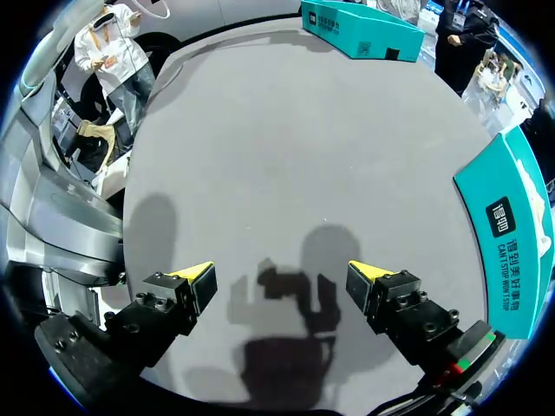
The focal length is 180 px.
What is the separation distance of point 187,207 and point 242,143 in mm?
134

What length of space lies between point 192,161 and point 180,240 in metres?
0.13

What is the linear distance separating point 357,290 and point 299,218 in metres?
0.14

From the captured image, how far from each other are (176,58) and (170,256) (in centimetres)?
84.1

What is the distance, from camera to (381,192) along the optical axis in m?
0.23

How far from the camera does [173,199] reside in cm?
26.1

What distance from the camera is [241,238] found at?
22.9cm

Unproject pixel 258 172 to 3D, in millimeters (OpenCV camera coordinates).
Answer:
(-33, -40, 262)

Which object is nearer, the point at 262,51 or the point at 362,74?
the point at 362,74

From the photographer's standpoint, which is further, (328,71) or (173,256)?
(328,71)

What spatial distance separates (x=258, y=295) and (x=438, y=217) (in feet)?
0.93

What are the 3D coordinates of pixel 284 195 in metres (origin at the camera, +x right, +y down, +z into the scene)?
(0.003, -0.006, 0.245)

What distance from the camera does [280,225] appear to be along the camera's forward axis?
23.0 centimetres

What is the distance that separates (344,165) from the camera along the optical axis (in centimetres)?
25.3

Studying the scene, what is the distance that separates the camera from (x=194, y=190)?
263 mm

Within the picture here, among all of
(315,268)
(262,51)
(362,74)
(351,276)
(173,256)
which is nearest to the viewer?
(351,276)

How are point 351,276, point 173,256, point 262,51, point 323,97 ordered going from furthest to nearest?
point 262,51 > point 323,97 > point 173,256 > point 351,276

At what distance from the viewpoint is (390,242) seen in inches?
8.08

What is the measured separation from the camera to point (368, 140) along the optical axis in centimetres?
26.5

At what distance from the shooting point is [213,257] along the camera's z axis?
22.2cm

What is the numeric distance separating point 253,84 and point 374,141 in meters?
0.28

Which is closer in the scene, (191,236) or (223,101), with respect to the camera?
(191,236)

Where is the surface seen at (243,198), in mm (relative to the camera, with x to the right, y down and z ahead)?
(-53, -1, 249)
